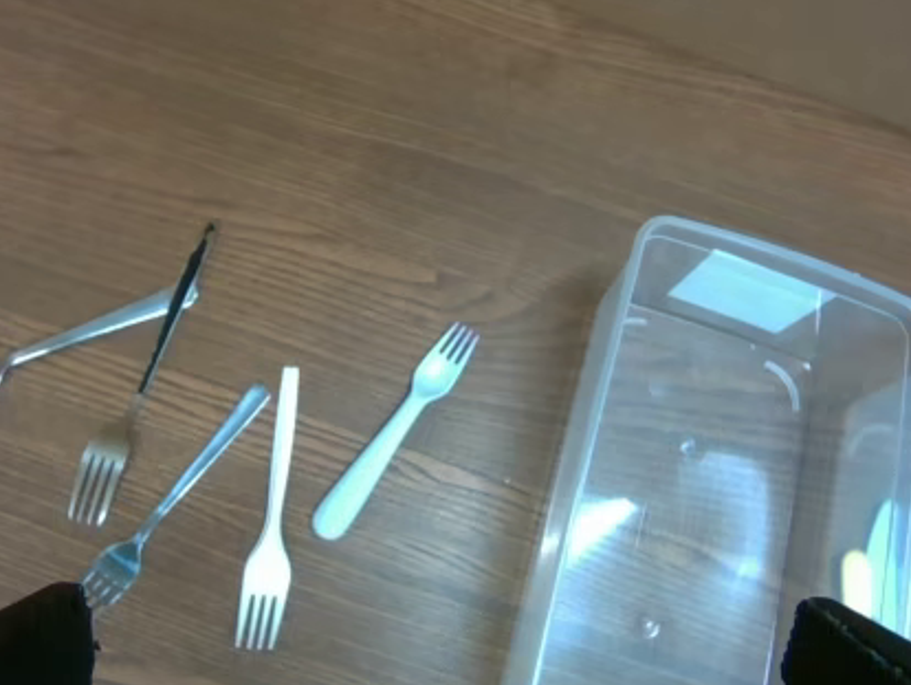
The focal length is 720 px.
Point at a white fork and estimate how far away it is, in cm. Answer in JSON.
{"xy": [267, 578], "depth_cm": 42.0}
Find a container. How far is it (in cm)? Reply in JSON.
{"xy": [744, 463], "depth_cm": 47.9}
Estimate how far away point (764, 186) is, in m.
0.543
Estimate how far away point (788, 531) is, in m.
0.470
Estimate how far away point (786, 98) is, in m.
0.570
